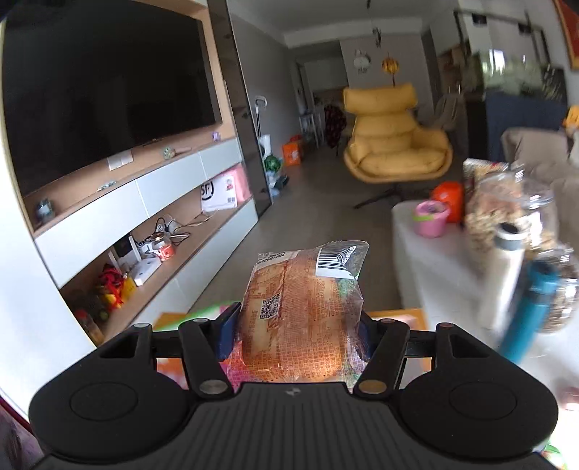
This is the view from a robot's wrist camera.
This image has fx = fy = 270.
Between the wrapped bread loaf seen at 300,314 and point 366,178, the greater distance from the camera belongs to point 366,178.
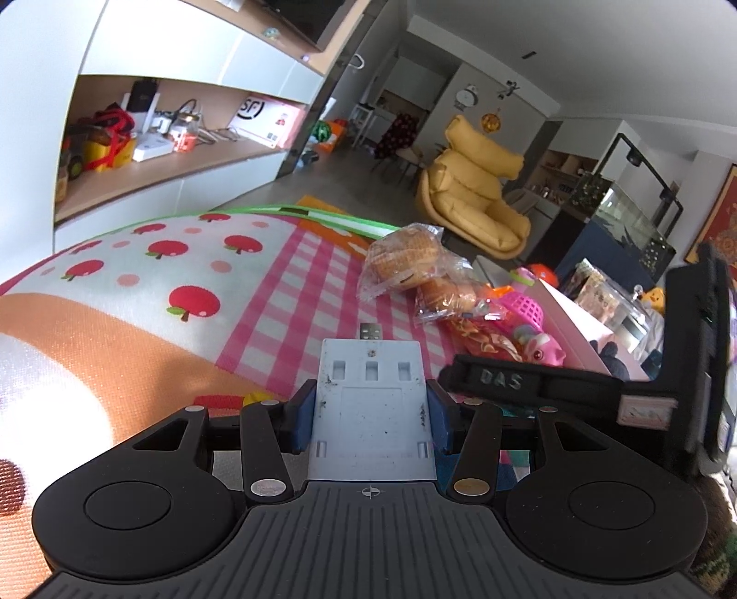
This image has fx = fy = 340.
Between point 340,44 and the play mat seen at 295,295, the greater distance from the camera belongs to point 340,44.
